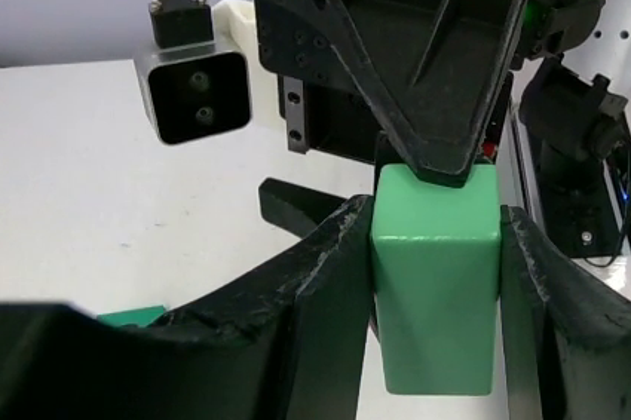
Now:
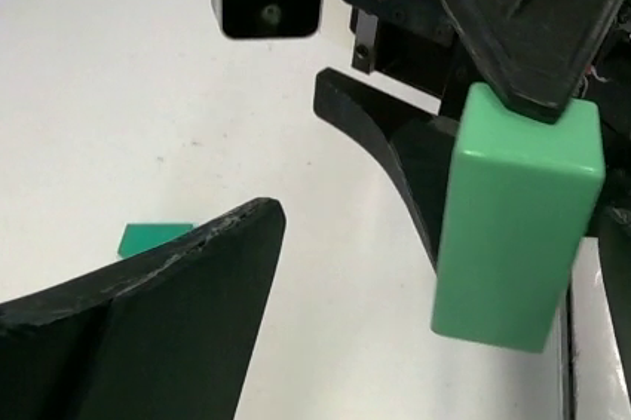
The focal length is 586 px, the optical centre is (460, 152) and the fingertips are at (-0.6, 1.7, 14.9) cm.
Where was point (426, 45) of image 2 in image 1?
[352, 106]
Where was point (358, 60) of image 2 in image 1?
[293, 143]
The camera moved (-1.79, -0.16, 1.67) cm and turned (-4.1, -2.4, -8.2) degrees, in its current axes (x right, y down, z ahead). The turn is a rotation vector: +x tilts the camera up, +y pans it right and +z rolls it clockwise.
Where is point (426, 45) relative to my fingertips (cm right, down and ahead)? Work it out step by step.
Same point in image 1: (352, 106)
Lens distortion: small
With the camera's turn undone = (352, 106) rotated by (4.1, 2.4, 8.2) degrees = (387, 51)
Disparity in x = 387 - 426 = -39 px
Pixels from centre = 387 - 460 = -73 px
Depth = (focal length × move right - pixels from centre × move ahead) / disparity = (586 × (-1.79) - (-73) × 1.67) / (-39) = (-1048.94 - (-121.91)) / (-39) = -927.03 / (-39) = 23.8 cm
Right of the camera = (x - centre x) × depth / focal length = (426 - 460) × 23.8 / 586 = -1.4 cm
Down from the camera = (y - centre y) × depth / focal length = (45 - 152) × 23.8 / 586 = -4.3 cm
From the fingertips = (right, down, depth) - fingertips = (-1.4, -4.3, 23.8) - (-0.6, 1.7, 14.9) = (-0.8, -6.0, 8.9) cm
If I closed now, would that point be between the fingertips? no
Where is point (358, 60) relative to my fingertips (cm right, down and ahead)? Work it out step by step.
Same point in image 1: (293, 143)
Lens distortion: small
With the camera's turn undone = (293, 143) rotated by (4.1, 2.4, 8.2) degrees = (324, 80)
Disparity in x = 324 - 358 = -34 px
Pixels from centre = 324 - 460 = -136 px
Depth = (focal length × move right - pixels from centre × move ahead) / disparity = (586 × (-1.79) - (-136) × 1.67) / (-34) = (-1048.94 - (-227.12)) / (-34) = -821.82 / (-34) = 24.2 cm
Right of the camera = (x - centre x) × depth / focal length = (358 - 460) × 24.2 / 586 = -4.2 cm
Down from the camera = (y - centre y) × depth / focal length = (60 - 152) × 24.2 / 586 = -3.8 cm
From the fingertips = (right, down, depth) - fingertips = (-4.2, -3.8, 24.2) - (-0.6, 1.7, 14.9) = (-3.6, -5.5, 9.3) cm
If I closed now, would that point be between the fingertips? no
